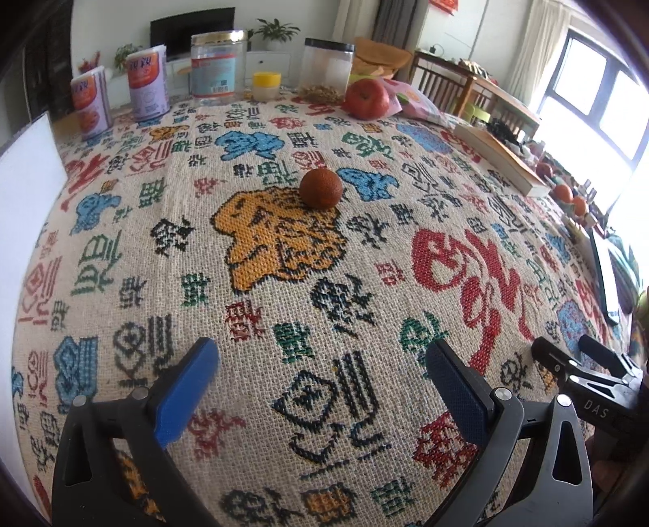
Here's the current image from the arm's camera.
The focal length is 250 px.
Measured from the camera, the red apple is 29.2 centimeters away.
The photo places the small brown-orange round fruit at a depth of 16.8 centimeters.
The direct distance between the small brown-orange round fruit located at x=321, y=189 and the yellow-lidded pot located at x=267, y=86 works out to 28.3 centimeters.
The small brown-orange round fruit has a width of 3.2 centimeters.
